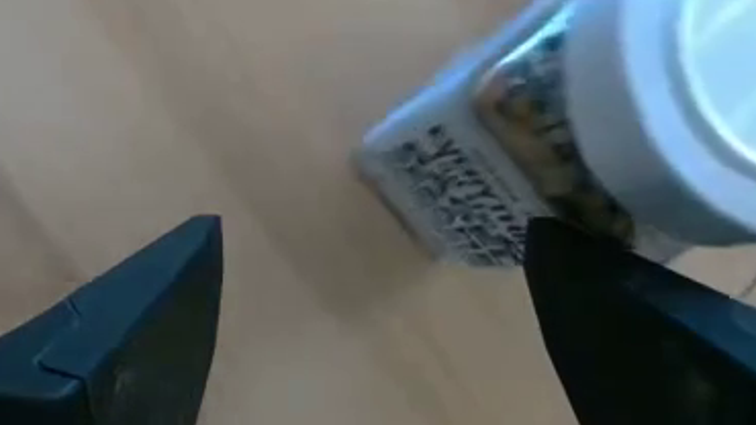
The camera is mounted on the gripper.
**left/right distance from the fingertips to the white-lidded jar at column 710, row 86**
The horizontal offset in the image from the tool tip to the white-lidded jar at column 710, row 86 is 3.4 cm right.

